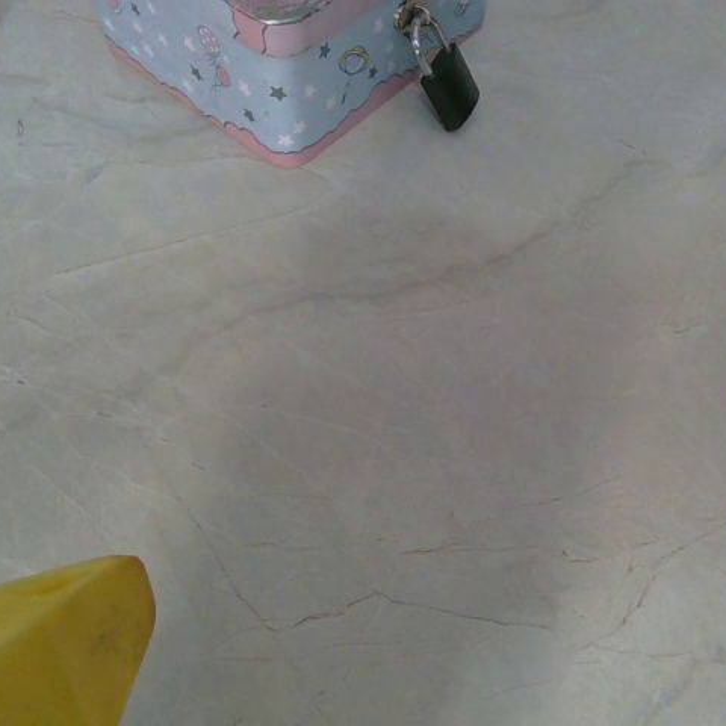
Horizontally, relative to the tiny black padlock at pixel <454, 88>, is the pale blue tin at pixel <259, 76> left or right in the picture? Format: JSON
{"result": "left"}
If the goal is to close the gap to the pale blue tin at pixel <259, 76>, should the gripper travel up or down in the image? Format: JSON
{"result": "up"}
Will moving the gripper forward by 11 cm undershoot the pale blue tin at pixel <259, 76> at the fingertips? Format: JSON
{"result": true}
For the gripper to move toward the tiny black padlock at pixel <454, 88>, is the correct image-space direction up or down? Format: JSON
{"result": "up"}
